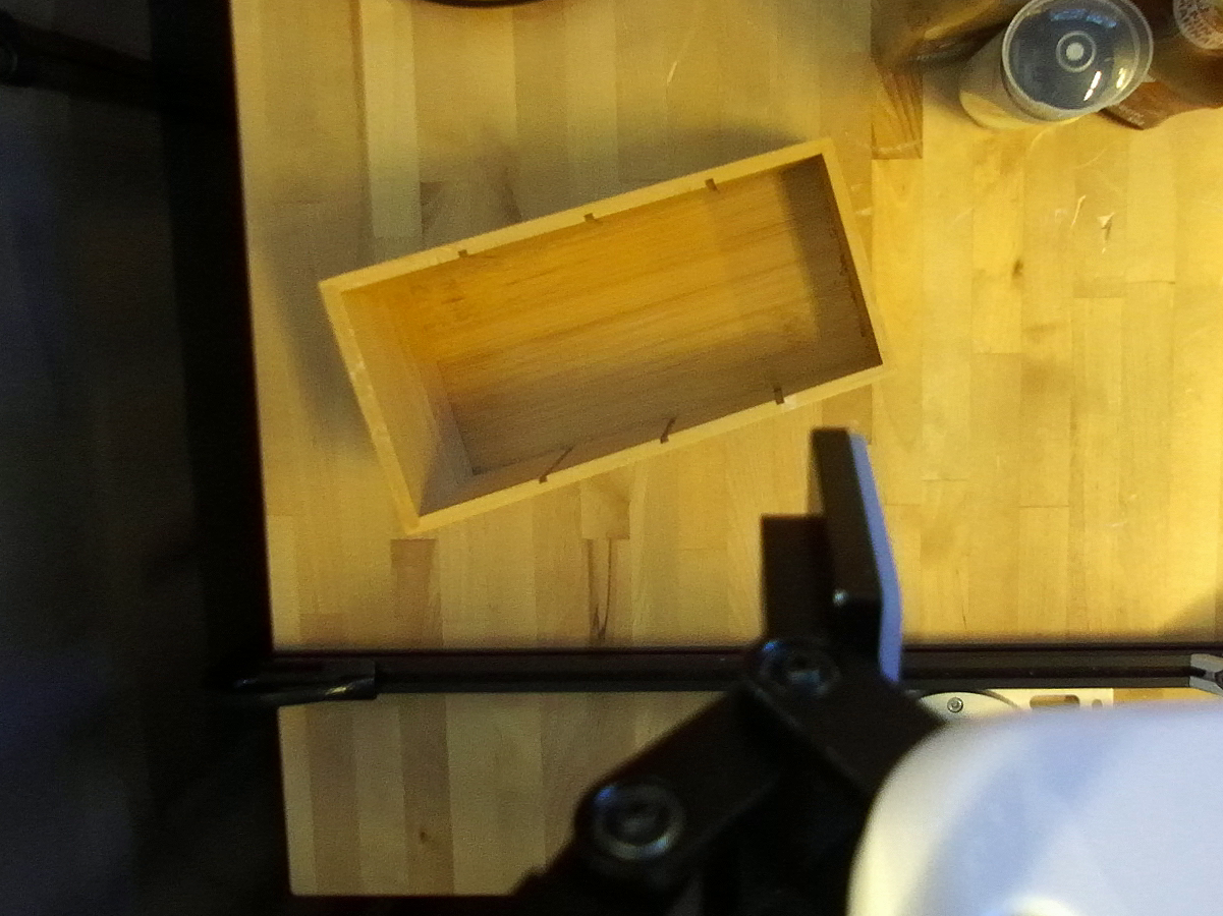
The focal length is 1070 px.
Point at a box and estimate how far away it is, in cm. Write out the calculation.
Pixel: (602, 330)
Edges: (361, 411), (850, 246)
Span in pixels = √((850 - 361)² + (411 - 246)²) = 516 px
Physical span ≈ 26.3 cm
Distance from the camera = focal length × physical span / span in pixels = 1070 × 26.3 / 516 = 54.5 cm
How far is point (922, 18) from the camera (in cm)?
49.6
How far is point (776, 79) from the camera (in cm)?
59.1
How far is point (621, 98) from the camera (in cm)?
59.4
